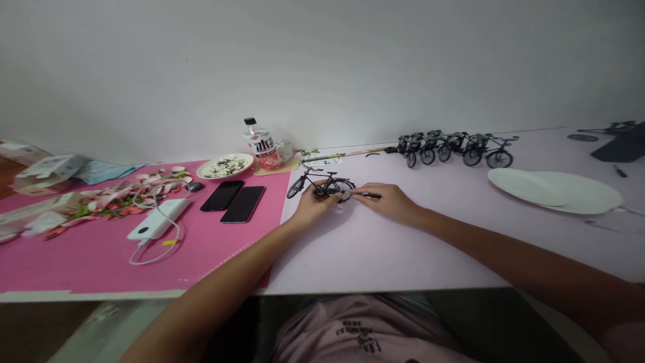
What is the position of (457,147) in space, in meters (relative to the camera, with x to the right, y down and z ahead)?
(0.457, -0.153, 0.533)

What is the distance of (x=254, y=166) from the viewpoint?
64.3 cm

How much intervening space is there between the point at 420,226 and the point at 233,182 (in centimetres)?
55.1

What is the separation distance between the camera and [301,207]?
325 mm

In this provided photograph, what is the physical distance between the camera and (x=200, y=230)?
398 mm

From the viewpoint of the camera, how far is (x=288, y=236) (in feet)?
0.964

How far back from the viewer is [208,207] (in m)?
0.461

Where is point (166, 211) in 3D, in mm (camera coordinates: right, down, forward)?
(-422, 105, 430)

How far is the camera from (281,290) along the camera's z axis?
0.269m

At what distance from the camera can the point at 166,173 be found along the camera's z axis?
2.254 ft

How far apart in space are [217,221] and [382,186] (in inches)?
16.99

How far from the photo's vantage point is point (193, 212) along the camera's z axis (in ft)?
1.506

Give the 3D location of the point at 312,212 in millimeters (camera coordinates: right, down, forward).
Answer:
(-18, 80, 311)

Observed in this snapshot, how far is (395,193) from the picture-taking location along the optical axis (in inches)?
12.19

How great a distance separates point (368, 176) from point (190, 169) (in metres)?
0.743

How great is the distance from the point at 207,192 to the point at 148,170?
0.459 meters
